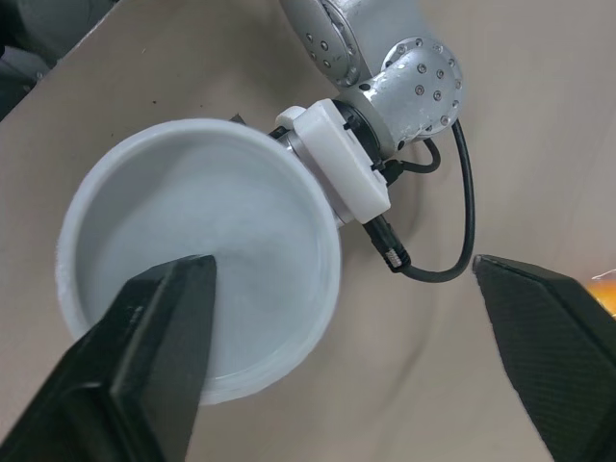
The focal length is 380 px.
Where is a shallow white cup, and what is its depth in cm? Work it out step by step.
Pixel: (204, 187)
Edges: (79, 189), (330, 318)
Size in the image = sqrt((330 - 79)^2 + (318 - 189)^2) = 282 px
True size ≈ 6.5 cm
Depth = focal length * true size / size in the image = 380 * 6.5 / 282 = 8.8 cm
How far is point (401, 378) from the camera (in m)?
0.285
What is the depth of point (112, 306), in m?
0.066
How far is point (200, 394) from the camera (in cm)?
7.9
